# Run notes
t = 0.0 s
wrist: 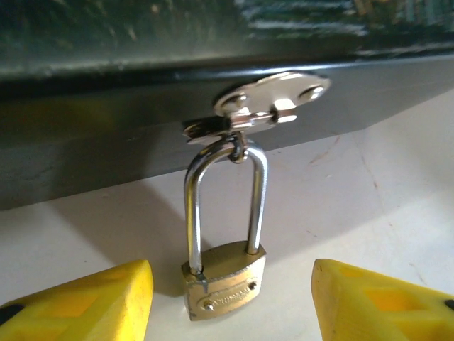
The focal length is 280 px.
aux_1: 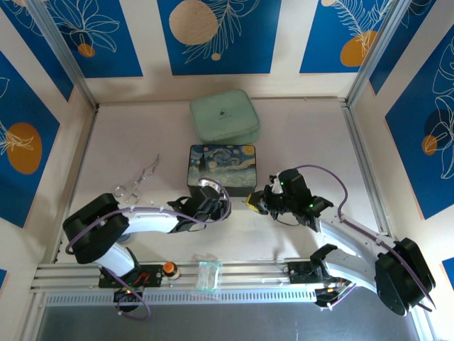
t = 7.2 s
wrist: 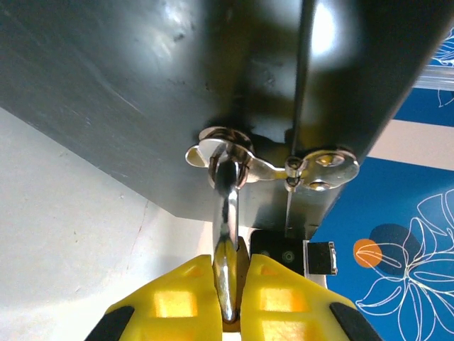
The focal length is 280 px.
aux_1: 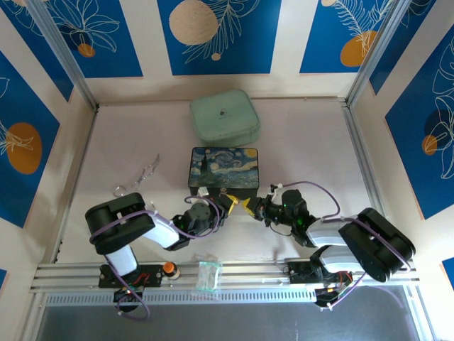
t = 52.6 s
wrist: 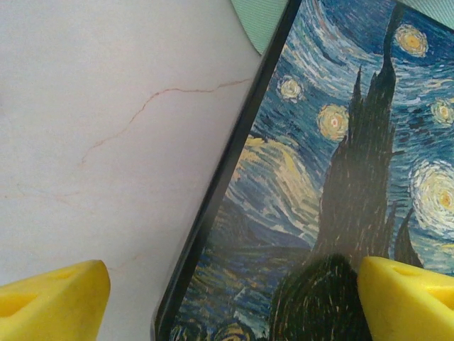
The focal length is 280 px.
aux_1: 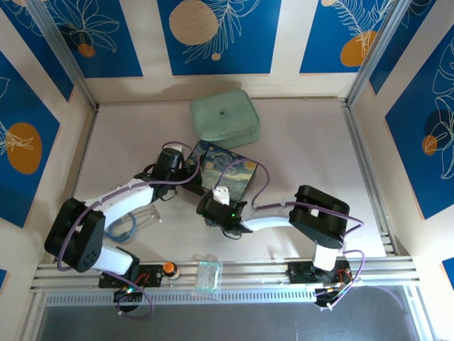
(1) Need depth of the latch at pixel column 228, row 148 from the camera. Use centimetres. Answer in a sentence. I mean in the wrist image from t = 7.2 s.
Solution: Measured from the camera, the latch at pixel column 228, row 148 is 6.6 centimeters away.
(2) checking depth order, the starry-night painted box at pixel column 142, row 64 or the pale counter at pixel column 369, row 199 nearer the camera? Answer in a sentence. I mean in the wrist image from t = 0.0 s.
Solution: Checking the starry-night painted box at pixel column 142, row 64 against the pale counter at pixel column 369, row 199, the one with less depth is the starry-night painted box.
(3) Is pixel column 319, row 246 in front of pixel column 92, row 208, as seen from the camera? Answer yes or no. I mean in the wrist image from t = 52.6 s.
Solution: yes
